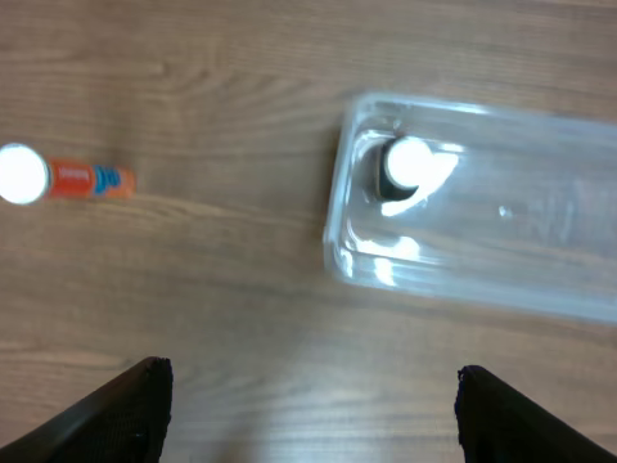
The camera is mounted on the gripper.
### Let me check the distance from the spot at pixel <23, 333> to the spot at pixel <144, 418>. Measure in cm.
41.8 centimeters

### What distance separates the spot at pixel <599, 251> from the camera (cm)?
38.0 centimeters

### Which is at less depth: the spot at pixel <144, 418> or the spot at pixel <23, 333>?
the spot at pixel <144, 418>

### What's the camera depth reading for the spot at pixel <594, 157> (cm)?
37.4 centimeters

